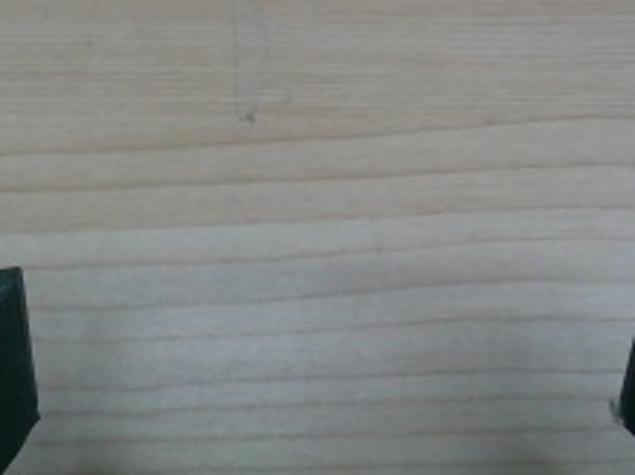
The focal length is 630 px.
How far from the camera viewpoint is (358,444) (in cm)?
10.8

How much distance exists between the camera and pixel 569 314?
12.3cm

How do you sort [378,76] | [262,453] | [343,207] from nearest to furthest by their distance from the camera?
[262,453] < [343,207] < [378,76]

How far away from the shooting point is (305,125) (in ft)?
0.478

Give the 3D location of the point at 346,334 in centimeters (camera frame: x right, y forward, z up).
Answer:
(0.5, 11.9, -1.9)

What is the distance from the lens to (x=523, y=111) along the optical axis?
15.0 cm

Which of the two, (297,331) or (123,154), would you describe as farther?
(123,154)

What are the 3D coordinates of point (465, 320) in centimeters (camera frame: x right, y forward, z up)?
(2.8, 12.1, -1.6)

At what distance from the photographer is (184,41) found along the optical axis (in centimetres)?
15.9

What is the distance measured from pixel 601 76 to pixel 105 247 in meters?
0.121

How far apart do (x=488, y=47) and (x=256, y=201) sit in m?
0.072

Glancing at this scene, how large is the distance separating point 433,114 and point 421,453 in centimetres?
7.8

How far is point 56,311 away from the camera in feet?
0.388

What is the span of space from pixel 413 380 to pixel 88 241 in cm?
7.1

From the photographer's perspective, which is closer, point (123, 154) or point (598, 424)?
point (598, 424)

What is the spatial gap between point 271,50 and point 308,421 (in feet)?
0.306

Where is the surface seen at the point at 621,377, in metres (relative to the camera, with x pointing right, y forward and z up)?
(0.055, 0.116, -0.026)

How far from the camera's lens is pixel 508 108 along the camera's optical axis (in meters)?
0.150

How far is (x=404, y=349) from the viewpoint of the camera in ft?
0.386

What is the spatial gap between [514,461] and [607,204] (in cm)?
6.0

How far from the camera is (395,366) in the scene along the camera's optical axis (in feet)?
0.380

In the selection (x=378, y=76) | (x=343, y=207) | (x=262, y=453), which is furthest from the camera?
(x=378, y=76)
